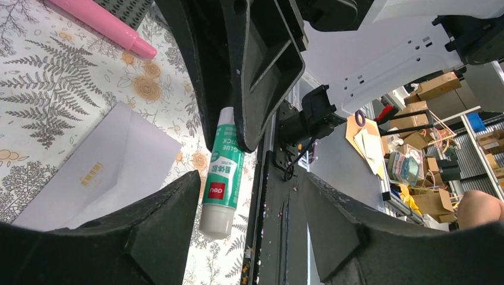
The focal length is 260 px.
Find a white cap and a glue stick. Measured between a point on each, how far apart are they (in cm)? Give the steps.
White cap: pixel (216, 221), depth ≈ 13.0 cm
Glue stick: pixel (226, 160), depth ≈ 14.1 cm
Offset in the image plane ≈ 3.0 cm
Depth offset = 14.1 - 13.0 = 1.1 cm
Total distance = √(offset in the image plane² + depth offset²) = √(3.0² + 1.1²) = 3.2 cm
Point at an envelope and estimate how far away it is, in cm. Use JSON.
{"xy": [114, 170], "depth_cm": 32.1}
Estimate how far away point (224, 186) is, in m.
0.136
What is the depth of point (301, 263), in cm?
47.3
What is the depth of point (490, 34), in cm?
32.0
